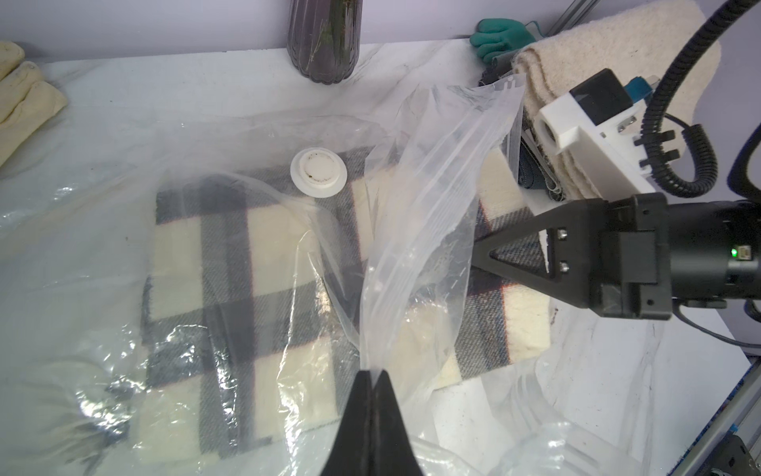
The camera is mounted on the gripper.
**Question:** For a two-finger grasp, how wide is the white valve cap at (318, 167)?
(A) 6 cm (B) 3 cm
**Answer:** A

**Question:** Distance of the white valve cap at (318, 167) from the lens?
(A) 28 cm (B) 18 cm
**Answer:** A

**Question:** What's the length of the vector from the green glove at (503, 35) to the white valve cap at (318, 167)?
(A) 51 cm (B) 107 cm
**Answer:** A

